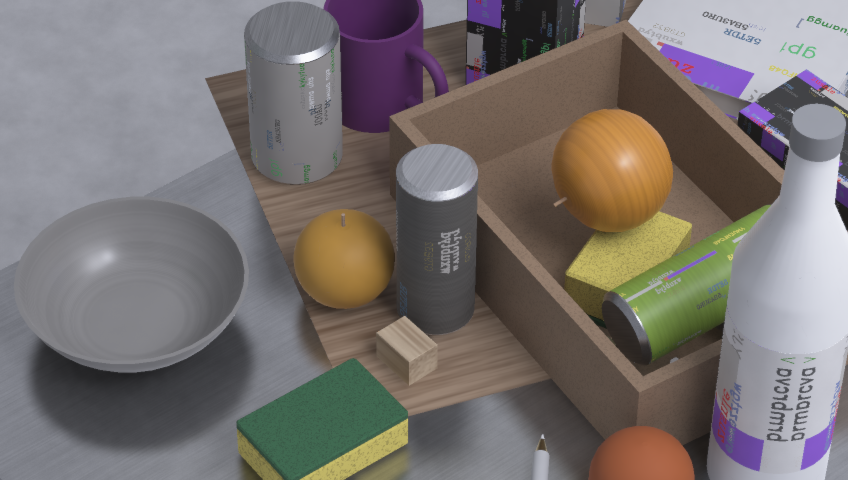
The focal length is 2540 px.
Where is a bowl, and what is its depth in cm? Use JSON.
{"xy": [131, 283], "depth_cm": 174.5}
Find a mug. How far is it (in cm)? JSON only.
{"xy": [382, 60], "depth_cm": 181.1}
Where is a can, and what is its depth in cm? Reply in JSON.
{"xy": [675, 296], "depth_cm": 160.7}
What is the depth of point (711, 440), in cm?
161.2
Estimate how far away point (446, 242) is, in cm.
165.0
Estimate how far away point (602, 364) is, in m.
1.611
